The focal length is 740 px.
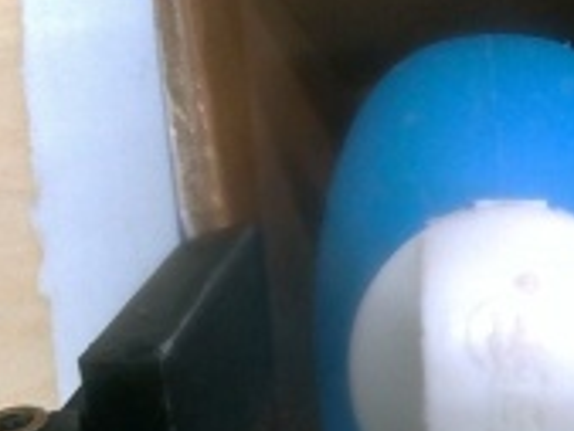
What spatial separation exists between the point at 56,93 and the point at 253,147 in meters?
0.19

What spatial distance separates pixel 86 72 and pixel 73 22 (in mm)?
21

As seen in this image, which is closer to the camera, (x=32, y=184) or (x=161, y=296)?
(x=161, y=296)

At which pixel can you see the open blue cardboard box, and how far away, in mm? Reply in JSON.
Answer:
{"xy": [205, 100], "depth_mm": 112}

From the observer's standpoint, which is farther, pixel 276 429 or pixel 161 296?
pixel 276 429

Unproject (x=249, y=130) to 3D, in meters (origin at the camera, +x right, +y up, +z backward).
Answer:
(-0.006, 0.015, -0.132)

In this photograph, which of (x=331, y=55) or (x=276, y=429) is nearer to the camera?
(x=276, y=429)

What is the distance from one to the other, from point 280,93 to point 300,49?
0.02m

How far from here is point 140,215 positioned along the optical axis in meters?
0.29

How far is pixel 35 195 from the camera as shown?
11.85 inches

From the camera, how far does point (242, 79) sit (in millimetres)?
131

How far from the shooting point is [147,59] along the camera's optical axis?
11.43 inches

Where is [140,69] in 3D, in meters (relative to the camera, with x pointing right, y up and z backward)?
(-0.053, 0.054, -0.291)

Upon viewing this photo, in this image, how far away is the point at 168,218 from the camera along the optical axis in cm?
28.3

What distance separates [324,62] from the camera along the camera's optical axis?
189 mm

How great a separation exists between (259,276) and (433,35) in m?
0.11

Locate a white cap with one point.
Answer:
(500,337)

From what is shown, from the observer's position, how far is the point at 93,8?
0.30 m

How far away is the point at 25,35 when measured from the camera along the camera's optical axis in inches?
12.10
